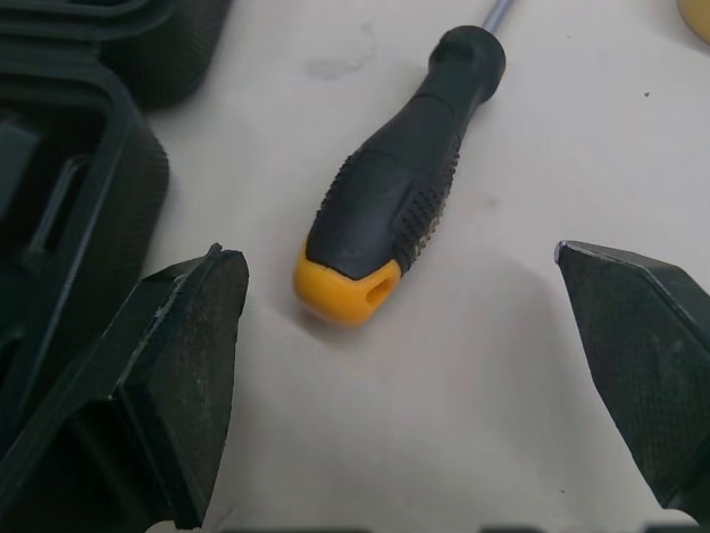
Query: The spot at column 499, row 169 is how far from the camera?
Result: The depth at the spot at column 499, row 169 is 12.7 centimeters.
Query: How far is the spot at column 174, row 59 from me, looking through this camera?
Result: The distance between the lens and the spot at column 174, row 59 is 12.1 centimeters.
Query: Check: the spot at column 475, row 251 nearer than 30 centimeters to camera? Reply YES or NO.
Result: YES
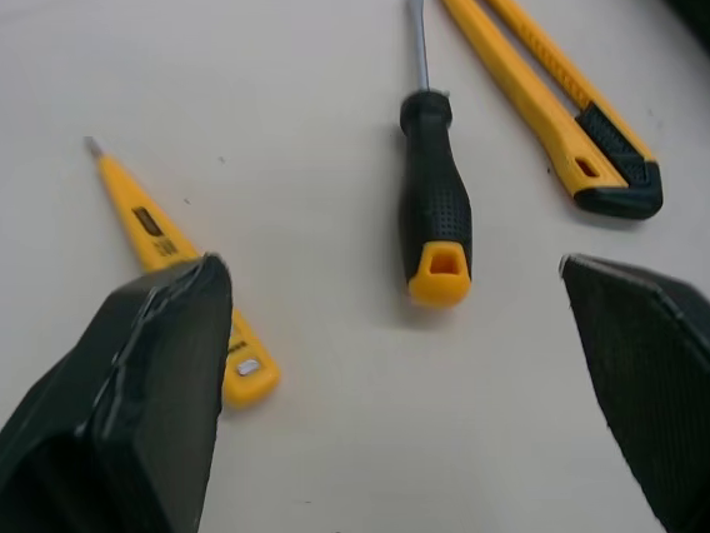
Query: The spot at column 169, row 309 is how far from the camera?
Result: The depth at the spot at column 169, row 309 is 6.8 centimeters.
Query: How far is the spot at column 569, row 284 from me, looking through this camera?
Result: The distance between the lens and the spot at column 569, row 284 is 9.6 centimeters.
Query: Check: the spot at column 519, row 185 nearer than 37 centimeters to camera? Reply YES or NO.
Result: YES
